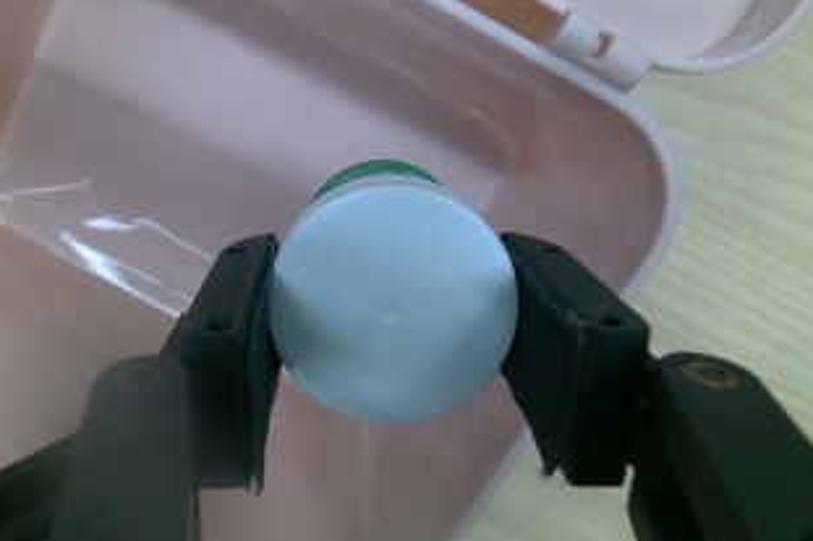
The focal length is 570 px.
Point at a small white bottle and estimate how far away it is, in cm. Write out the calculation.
Location: (393, 283)
Opposite edges: (295, 225), (487, 379)
Apparent size = √((487 − 295)² + (379 − 225)²) = 246 px
Physical size ≈ 3.9 cm
Depth = focal length × physical size / apparent size = 570 × 3.9 / 246 = 9.0 cm
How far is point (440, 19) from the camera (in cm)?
12.1
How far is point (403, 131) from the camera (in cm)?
24.3
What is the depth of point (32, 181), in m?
0.257
